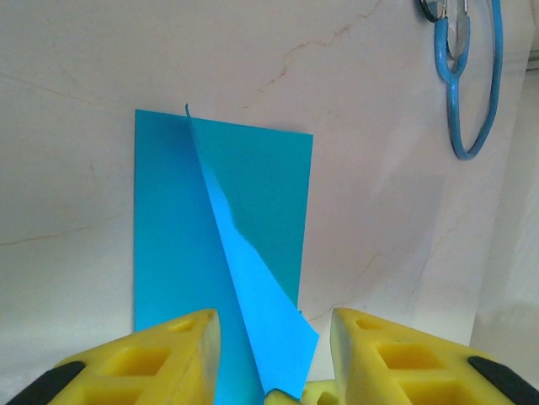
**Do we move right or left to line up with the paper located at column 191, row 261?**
left

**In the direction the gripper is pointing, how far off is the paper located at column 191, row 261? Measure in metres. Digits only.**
0.050

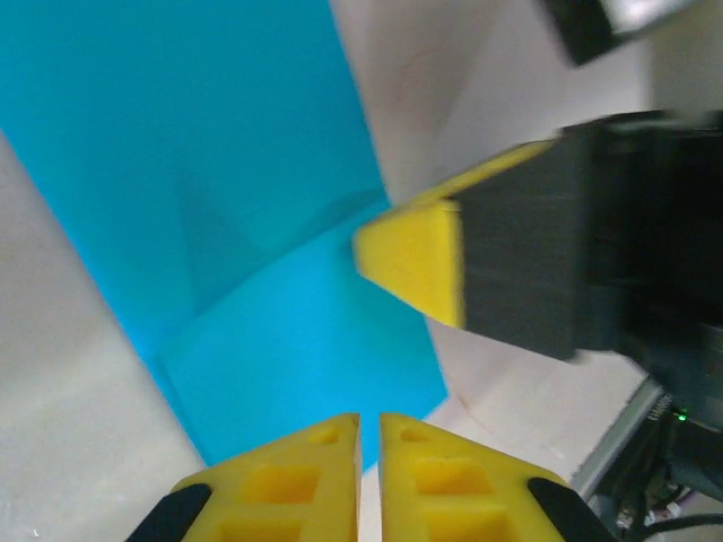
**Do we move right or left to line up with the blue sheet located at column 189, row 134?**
left

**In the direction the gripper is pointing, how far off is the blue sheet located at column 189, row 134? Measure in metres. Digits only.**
0.056

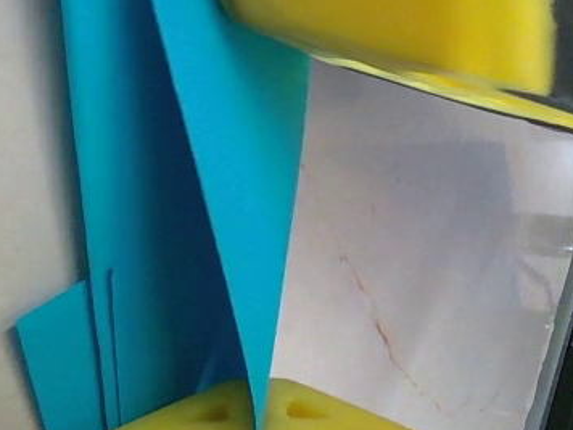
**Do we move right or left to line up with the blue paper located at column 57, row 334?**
left

